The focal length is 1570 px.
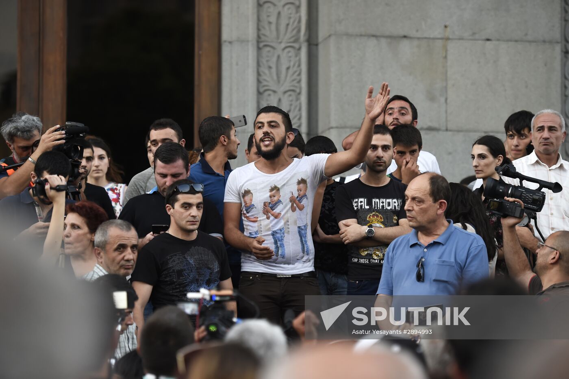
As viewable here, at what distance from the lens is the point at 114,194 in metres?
15.5

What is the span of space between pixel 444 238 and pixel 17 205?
10.5 ft

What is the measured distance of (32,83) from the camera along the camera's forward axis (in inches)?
709

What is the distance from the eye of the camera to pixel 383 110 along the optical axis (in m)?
11.7

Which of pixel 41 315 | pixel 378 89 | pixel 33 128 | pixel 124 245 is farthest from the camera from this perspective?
pixel 378 89

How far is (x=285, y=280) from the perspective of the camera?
12289 millimetres

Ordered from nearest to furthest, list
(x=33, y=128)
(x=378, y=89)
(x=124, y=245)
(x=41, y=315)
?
(x=41, y=315), (x=124, y=245), (x=33, y=128), (x=378, y=89)

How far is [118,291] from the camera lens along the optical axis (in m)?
7.25

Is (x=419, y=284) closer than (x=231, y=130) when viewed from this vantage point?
Yes

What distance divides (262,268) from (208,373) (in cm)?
820

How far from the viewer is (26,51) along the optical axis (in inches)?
709

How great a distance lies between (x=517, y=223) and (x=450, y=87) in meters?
6.77

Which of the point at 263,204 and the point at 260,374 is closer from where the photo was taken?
the point at 260,374

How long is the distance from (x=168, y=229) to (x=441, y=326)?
454 centimetres

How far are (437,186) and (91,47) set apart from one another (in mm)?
7574

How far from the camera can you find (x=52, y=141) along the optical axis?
12.1 metres

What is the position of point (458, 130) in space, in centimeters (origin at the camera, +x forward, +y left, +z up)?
(1833, -204, 69)

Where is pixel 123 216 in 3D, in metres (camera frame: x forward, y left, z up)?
(12.42, 1.28, -0.21)

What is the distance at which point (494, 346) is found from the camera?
16.8 feet

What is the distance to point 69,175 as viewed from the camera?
11.6 m

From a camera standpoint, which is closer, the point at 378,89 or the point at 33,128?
the point at 33,128

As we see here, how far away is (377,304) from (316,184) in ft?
5.19

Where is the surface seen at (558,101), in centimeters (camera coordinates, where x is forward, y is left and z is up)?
(1853, -324, 105)
